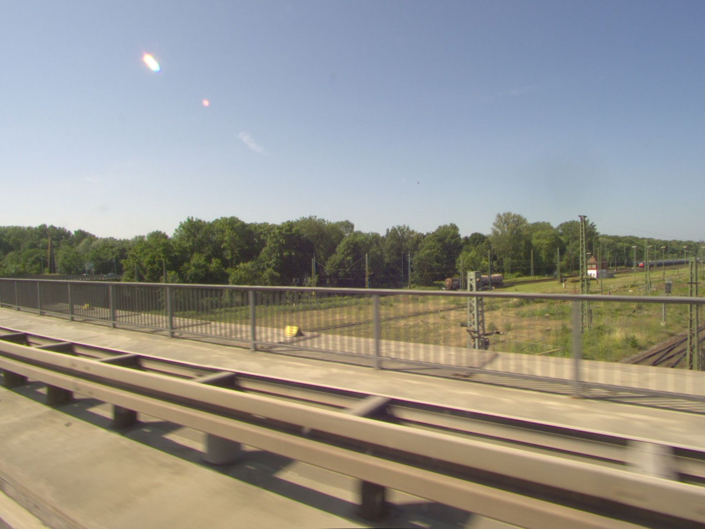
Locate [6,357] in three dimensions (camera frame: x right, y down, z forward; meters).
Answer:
(-3.61, 0.94, 4.67)

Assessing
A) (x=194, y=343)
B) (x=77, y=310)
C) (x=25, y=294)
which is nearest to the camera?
(x=194, y=343)

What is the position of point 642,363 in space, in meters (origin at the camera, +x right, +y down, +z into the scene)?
(26.82, 8.75, 38.74)

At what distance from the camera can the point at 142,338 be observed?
330 inches

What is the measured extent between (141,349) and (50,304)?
7.03 meters

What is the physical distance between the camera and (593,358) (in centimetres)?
3875

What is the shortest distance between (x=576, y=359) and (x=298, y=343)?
3824 centimetres

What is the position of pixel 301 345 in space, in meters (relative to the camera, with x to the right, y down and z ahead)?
(-0.85, 1.31, 7.28)

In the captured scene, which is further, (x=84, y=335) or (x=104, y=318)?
(x=104, y=318)

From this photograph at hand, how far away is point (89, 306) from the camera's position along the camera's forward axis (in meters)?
10.7

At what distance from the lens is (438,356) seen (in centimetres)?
4288

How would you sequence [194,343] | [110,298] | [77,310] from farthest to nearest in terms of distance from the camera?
[77,310]
[110,298]
[194,343]

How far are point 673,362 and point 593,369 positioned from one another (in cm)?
903

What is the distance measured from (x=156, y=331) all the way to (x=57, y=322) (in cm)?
371

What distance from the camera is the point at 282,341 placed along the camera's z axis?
7.38 meters

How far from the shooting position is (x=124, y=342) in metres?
7.99

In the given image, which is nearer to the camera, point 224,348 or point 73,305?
point 224,348

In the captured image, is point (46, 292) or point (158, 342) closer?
point (158, 342)

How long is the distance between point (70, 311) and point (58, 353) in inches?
312

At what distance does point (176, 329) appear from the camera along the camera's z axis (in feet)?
30.5

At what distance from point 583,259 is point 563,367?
1999cm

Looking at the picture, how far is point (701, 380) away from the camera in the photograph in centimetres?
2898

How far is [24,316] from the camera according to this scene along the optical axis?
40.7ft
